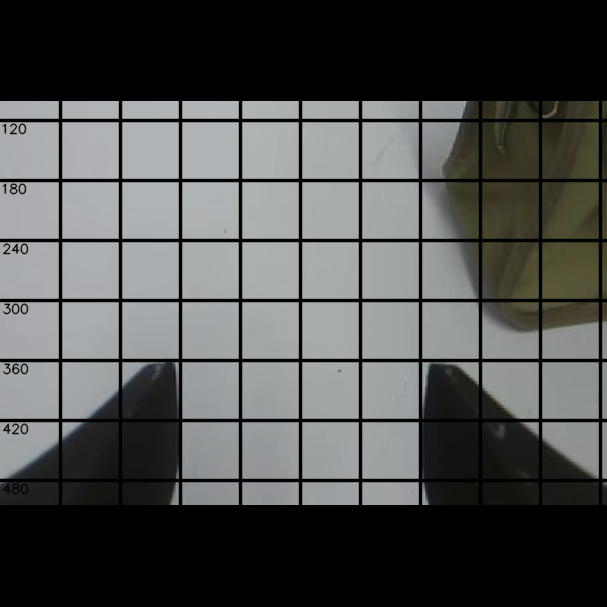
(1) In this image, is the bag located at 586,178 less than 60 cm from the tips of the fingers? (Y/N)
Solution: Y
